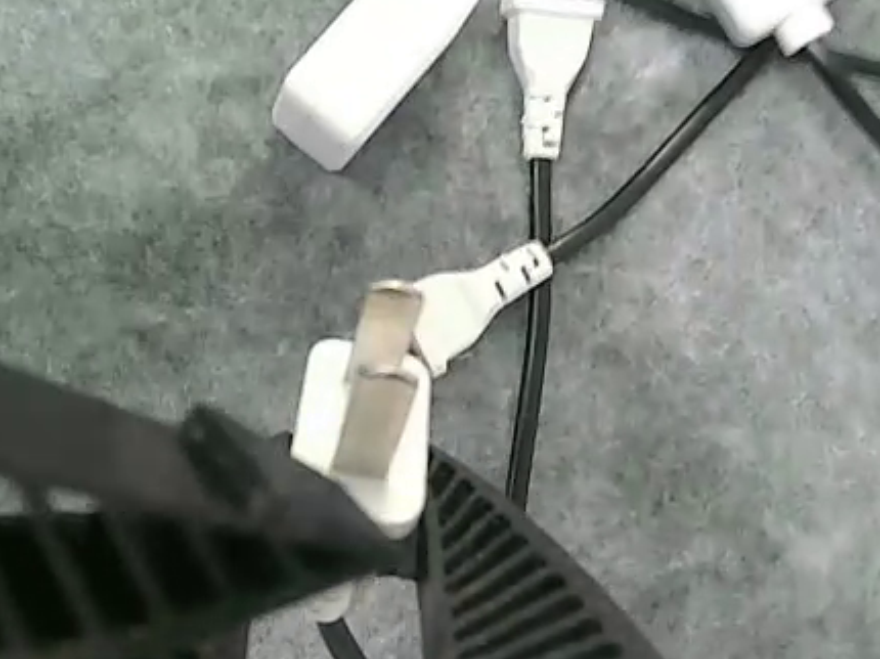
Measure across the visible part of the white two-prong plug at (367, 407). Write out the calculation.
Actual size ≈ 1.6 cm
Edge pixels: (298, 402), (429, 412)
Size in the image = √((429 - 298)² + (412 - 402)²) = 131 px
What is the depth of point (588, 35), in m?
0.225
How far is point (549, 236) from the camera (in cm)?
22.9
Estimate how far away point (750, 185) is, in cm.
24.4
